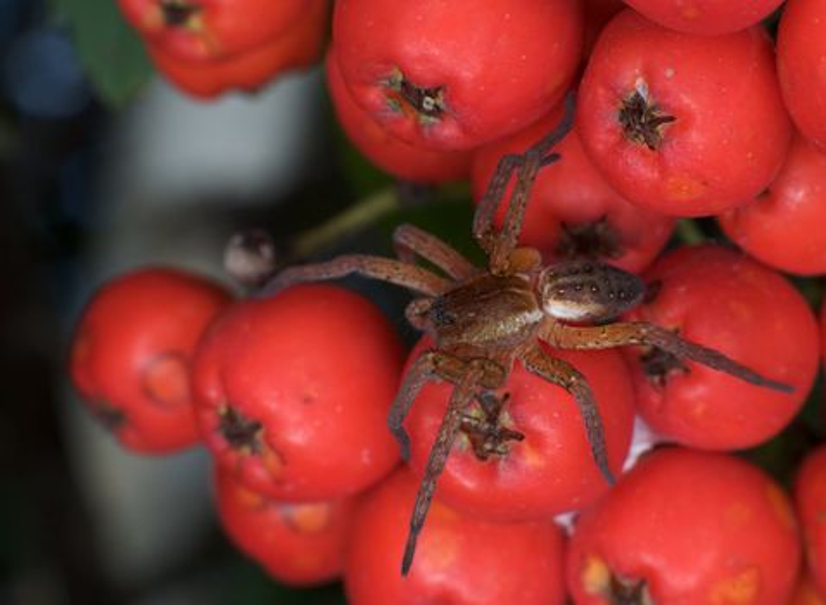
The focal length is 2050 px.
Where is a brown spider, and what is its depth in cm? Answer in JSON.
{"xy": [507, 315], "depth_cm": 8.3}
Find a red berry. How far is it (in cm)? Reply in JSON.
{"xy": [541, 446], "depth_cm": 8.1}
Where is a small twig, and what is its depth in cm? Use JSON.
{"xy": [346, 223], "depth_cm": 10.0}
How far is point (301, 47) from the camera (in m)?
0.098
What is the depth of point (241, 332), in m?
0.088
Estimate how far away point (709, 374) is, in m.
0.083
